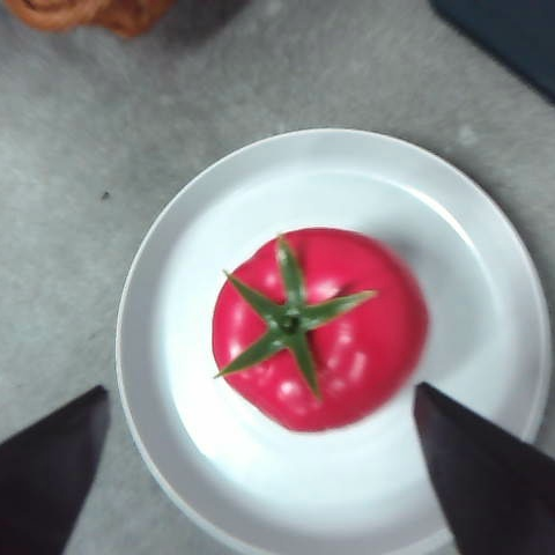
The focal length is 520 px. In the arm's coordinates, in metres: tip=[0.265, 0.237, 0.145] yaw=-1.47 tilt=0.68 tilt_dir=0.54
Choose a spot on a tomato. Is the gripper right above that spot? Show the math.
Tomato: at (318, 327)
Spot straight below the gripper: (321, 402)
Gap right in the picture ≈ 0.001 m
Gap up in the picture ≈ 0.025 m
Picture right, in the arm's axes = (cos(yaw), sin(yaw)) = (cos(-1.47), sin(-1.47)) = (0.101, -0.995)
Picture up, in the arm's axes = (-sin(yaw), cos(yaw)) = (0.995, 0.101)
Move = gap right · picture right + gap up · picture up = 0.001 · (0.101, -0.995) + 0.025 · (0.995, 0.101) = (0.025, 0.002) m
Goal = tip + move = (0.265, 0.237) + (0.025, 0.002) = (0.290, 0.239) m
Length of the move = √(0.025² + 0.002²) = 0.025 m
Lined up (within 0.02 m)? 0.025 ≥ 0.02, so no
